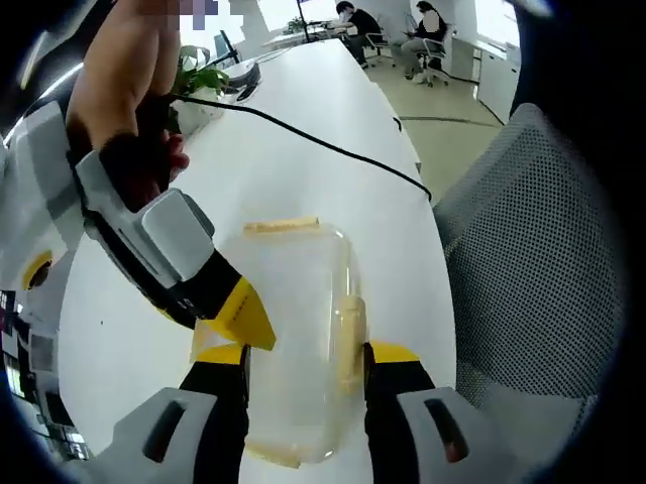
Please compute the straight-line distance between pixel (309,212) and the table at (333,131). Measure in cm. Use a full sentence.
The distance separating pixel (309,212) and the table at (333,131) is roughly 17.3cm.
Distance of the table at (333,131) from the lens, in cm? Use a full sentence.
The camera sees the table at (333,131) at a depth of 32.7cm.
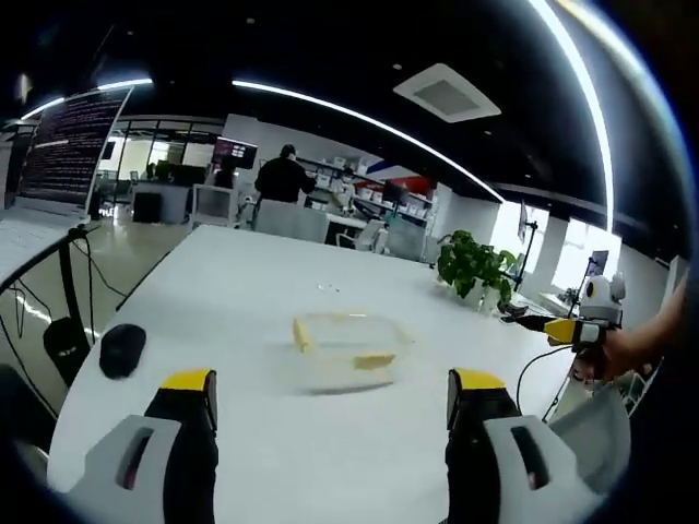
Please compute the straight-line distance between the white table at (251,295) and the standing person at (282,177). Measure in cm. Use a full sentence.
The distance separating the white table at (251,295) and the standing person at (282,177) is roughly 205.2cm.
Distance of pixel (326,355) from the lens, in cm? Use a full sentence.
The camera sees pixel (326,355) at a depth of 26.9cm.
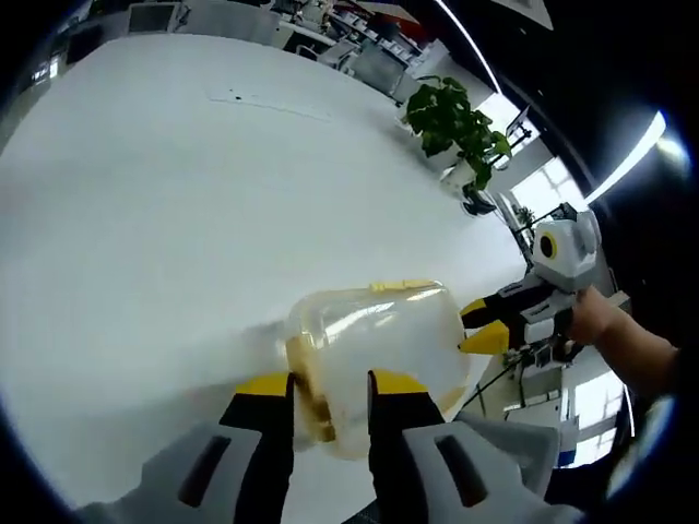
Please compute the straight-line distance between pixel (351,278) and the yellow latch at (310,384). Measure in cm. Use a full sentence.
The distance separating pixel (351,278) and the yellow latch at (310,384) is roughly 15.5cm.
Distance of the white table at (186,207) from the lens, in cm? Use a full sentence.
The camera sees the white table at (186,207) at a depth of 17.3cm.
